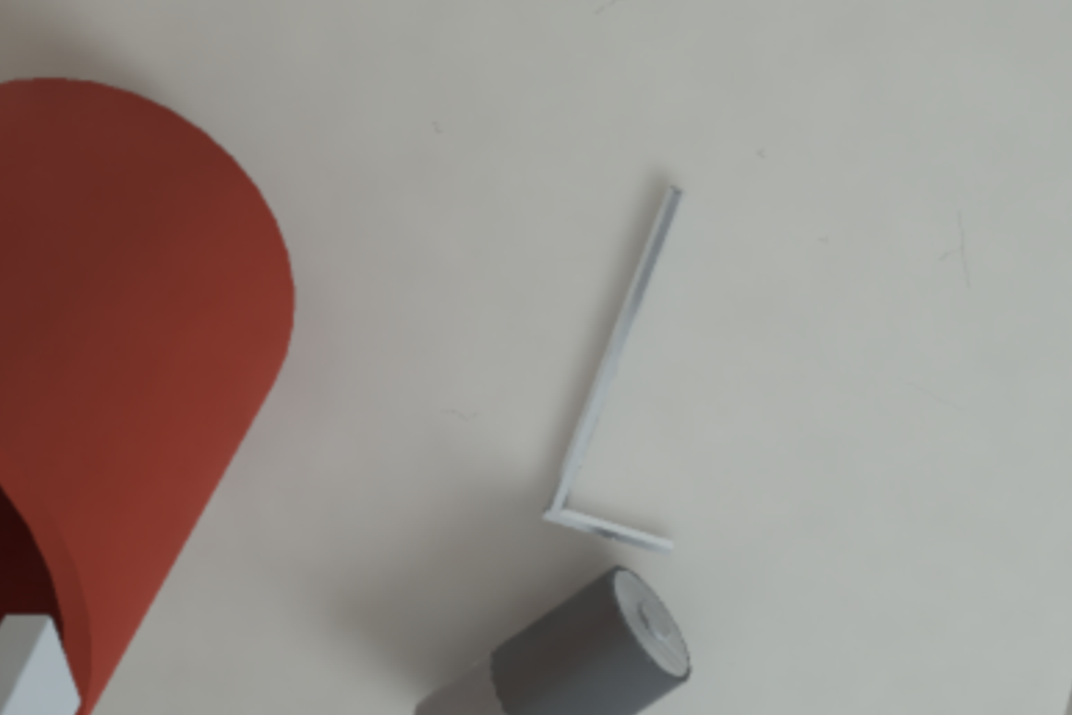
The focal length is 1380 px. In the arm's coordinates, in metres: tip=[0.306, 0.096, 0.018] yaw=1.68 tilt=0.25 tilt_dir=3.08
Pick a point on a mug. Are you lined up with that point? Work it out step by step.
Mug: at (59, 369)
Where the gripper would land: (589, 289)
Gap right in the picture ≈ -0.061 m
Gap up in the picture ≈ 0.023 m (as if seen from straight overhead; perspective puts the point's pixel below the landing spot)
Picture right, in the arm's axes = (cos(yaw), sin(yaw)) = (cos(1.68), sin(1.68)) = (-0.109, 0.994)
Picture up, in the arm's axes = (-sin(yaw), cos(yaw)) = (-0.994, -0.109)
Move = gap right × picture right + gap up × picture up = -0.061 × (-0.109, 0.994) + 0.023 × (-0.994, -0.109) = (-0.016, -0.063) m
Goal = tip + move = (0.306, 0.096) + (-0.016, -0.063) = (0.290, 0.033) m
Distance to move = √((-0.016)² + (-0.063)²) = 0.065 m
Lined up (within 0.02 m)? 0.065 ≥ 0.02, so no
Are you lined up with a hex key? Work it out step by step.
Hex key: at (605, 383)
Where the gripper would land: (589, 289)
Gap right in the picture ≈ 0.003 m
Gap up in the picture ≈ -0.017 m
Picture right, in the arm's axes = (cos(yaw), sin(yaw)) = (cos(1.68), sin(1.68)) = (-0.109, 0.994)
Picture up, in the arm's axes = (-sin(yaw), cos(yaw)) = (-0.994, -0.109)
Move = gap right × picture right + gap up × picture up = 0.003 × (-0.109, 0.994) + (-0.017) × (-0.994, -0.109) = (0.017, 0.005) m
Goal = tip + move = (0.306, 0.096) + (0.017, 0.005) = (0.323, 0.101) m
Distance to move = √(0.017² + 0.005²) = 0.018 m
Lined up (within 0.02 m)? 0.018 < 0.02, so yes
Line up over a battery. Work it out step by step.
Battery: at (549, 691)
Where the gripper would land: (589, 289)
Gap right in the picture ≈ -0.007 m
Gap up in the picture ≈ -0.072 m
Picture right, in the arm's axes = (cos(yaw), sin(yaw)) = (cos(1.68), sin(1.68)) = (-0.109, 0.994)
Picture up, in the arm's axes = (-sin(yaw), cos(yaw)) = (-0.994, -0.109)
Move = gap right × picture right + gap up × picture up = -0.007 × (-0.109, 0.994) + (-0.072) × (-0.994, -0.109) = (0.072, 0.001) m
Goal = tip + move = (0.306, 0.096) + (0.072, 0.001) = (0.378, 0.097) m
Distance to move = √(0.072² + 0.001²) = 0.072 m
Lined up before the move (within 0.02 m)? 0.072 ≥ 0.02, so no
